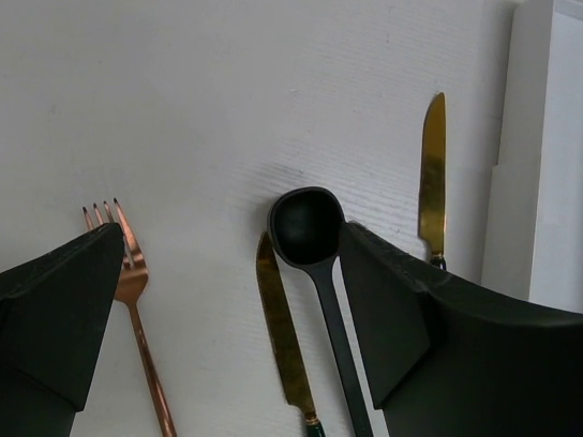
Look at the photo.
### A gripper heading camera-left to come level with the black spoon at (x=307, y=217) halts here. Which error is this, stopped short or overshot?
overshot

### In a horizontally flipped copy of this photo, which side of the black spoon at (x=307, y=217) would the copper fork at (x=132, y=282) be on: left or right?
right

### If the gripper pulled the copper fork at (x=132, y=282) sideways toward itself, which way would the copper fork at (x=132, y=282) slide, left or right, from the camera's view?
right

